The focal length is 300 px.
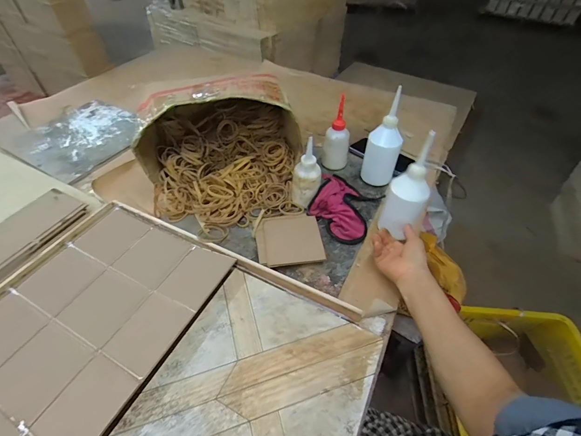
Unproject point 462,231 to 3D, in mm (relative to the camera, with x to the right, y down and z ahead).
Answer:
(851, 66, 1460)

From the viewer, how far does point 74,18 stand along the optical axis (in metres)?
0.965

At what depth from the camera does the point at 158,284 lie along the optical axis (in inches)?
20.45

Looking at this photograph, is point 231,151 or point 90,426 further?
point 231,151

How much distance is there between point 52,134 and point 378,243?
926 millimetres

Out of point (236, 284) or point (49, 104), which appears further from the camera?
point (49, 104)

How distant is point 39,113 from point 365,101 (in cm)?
100.0

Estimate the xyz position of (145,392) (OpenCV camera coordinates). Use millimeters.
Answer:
(-200, 242, 409)

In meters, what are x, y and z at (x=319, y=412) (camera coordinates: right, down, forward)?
(0.039, 0.260, 0.393)

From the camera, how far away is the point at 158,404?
0.400m

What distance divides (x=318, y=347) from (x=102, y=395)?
30.0 centimetres

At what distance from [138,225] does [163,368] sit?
297 mm

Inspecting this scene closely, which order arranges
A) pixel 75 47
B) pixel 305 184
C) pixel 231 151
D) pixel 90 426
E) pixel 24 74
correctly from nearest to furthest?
pixel 90 426
pixel 305 184
pixel 231 151
pixel 75 47
pixel 24 74

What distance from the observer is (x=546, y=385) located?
903 millimetres

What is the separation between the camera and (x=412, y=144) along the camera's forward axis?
87.5 centimetres

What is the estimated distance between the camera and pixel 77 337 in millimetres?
459

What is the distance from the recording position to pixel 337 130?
2.196 ft

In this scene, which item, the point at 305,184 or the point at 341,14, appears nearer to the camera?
the point at 305,184

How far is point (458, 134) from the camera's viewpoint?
1819mm

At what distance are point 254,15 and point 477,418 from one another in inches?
73.82

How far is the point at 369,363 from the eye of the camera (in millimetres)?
432

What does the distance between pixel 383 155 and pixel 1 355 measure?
74.1 centimetres

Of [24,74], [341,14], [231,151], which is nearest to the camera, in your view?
[231,151]
